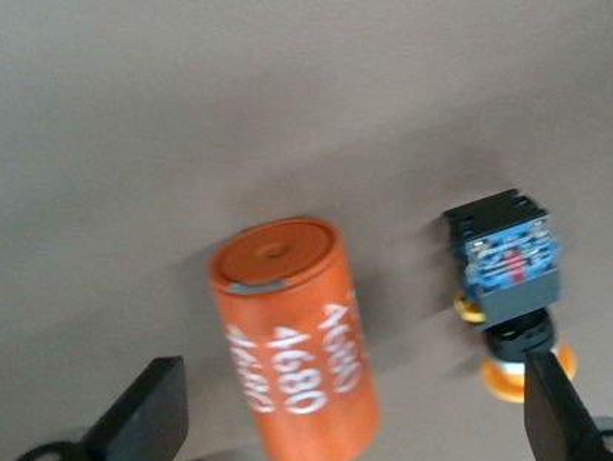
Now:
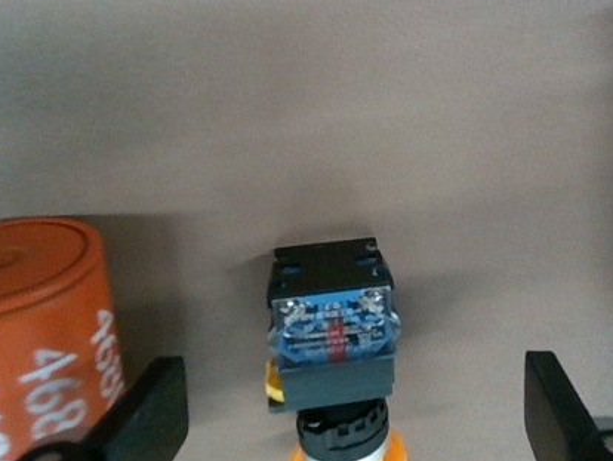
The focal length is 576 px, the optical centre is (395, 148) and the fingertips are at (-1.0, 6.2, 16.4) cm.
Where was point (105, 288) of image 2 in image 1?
[346, 259]
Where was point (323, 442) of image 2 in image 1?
[517, 346]
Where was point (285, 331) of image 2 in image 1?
[477, 265]
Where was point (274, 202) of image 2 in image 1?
[439, 175]
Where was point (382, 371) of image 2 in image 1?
[551, 282]
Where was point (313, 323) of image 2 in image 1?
[497, 255]
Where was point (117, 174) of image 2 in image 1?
[325, 178]
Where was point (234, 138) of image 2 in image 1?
[403, 133]
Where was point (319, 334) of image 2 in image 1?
[502, 262]
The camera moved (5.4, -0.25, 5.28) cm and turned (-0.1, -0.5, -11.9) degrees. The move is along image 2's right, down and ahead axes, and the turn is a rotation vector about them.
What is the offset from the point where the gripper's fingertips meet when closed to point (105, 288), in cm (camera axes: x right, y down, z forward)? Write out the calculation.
Match in image 1: (346, 259)
Lens distortion: small
Without the rotation = (346, 259) rotated by (0.1, 0.5, 11.9) degrees = (329, 246)
Parallax in x = 329 − 105 = 224 px
Pixels from centre = 329 − 395 = -66 px
Depth = (focal length × move right − pixels from centre × move ahead) / parallax = (576 × 5.4 − (-66) × 5.28) / 224 = (3110.4 − (-348.48)) / 224 = 3458.88 / 224 = 15.4 cm
Right of the camera = (x − centre x) × depth / focal length = (105 − 395) × 15.4 / 576 = -7.8 cm
Down from the camera = (y − centre y) × depth / focal length = (288 − 148) × 15.4 / 576 = 3.7 cm
From the fingertips = (right, down, depth) − fingertips = (-7.8, 3.7, 15.4) − (-1.0, 6.2, 16.4) = (-6.8, -2.5, -1.0) cm
Between the fingers? no
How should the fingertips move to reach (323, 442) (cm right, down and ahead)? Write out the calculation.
Match in image 1: (517, 346)
Lens distortion: small
Without the rotation = (517, 346) rotated by (0.1, 0.5, 11.9) degrees = (479, 367)
Parallax in x = 479 − 323 = 156 px
Pixels from centre = 479 − 395 = 84 px
Depth = (focal length × move right − pixels from centre × move ahead) / parallax = (576 × 5.4 − 84 × 5.28) / 156 = (3110.4 − 443.52) / 156 = 2666.88 / 156 = 17.1 cm
Right of the camera = (x − centre x) × depth / focal length = (323 − 395) × 17.1 / 576 = -2.1 cm
Down from the camera = (y − centre y) × depth / focal length = (442 − 148) × 17.1 / 576 = 8.7 cm
From the fingertips = (right, down, depth) − fingertips = (-2.1, 8.7, 17.1) − (-1.0, 6.2, 16.4) = (-1.1, 2.5, 0.7) cm
Between the fingers? no
